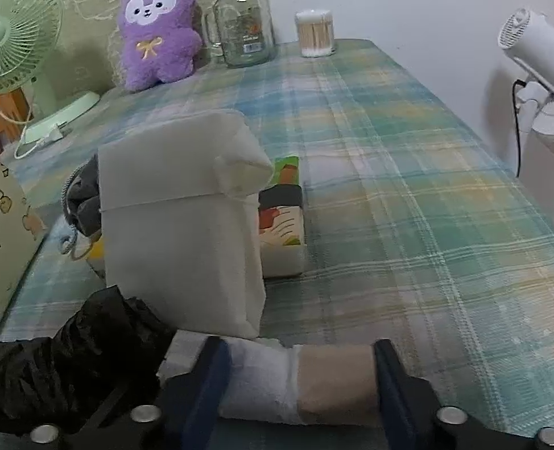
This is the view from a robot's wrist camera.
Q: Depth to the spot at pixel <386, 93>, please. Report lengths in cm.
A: 33.0 centimetres or so.
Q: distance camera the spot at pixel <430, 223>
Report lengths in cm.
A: 17.4 centimetres, roughly.
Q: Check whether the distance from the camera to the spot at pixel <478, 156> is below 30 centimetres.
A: yes
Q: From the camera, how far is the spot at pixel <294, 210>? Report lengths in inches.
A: 6.4 inches, roughly.
